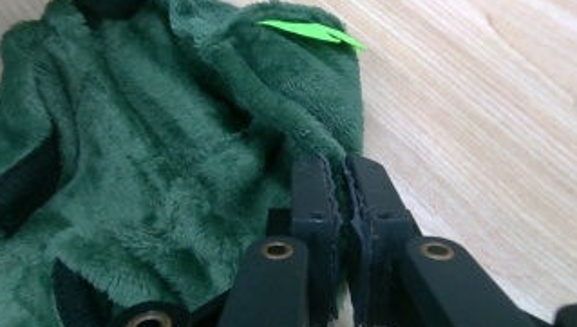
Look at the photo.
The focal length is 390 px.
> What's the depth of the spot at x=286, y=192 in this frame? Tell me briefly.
Maybe 5 in.
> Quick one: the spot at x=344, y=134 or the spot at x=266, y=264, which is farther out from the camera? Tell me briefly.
the spot at x=344, y=134
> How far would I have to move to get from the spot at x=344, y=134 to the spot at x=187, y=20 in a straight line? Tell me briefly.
approx 3 in
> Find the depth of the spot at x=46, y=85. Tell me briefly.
That's 6 in.
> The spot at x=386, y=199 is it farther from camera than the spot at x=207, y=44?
no
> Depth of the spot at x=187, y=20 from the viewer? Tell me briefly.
Maybe 6 in.
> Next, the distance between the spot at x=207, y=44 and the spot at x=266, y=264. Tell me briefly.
roughly 3 in
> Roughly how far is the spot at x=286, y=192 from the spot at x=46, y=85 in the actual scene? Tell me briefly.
Around 4 in, point to point.
